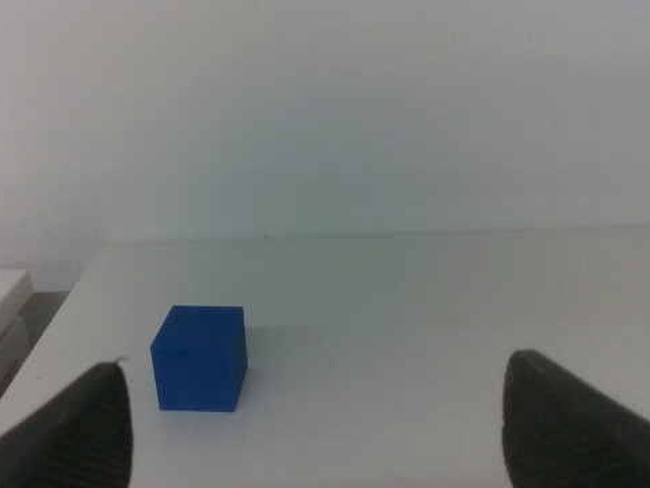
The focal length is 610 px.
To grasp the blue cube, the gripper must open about 6.6 centimetres.
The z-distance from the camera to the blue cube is 38.4 centimetres.
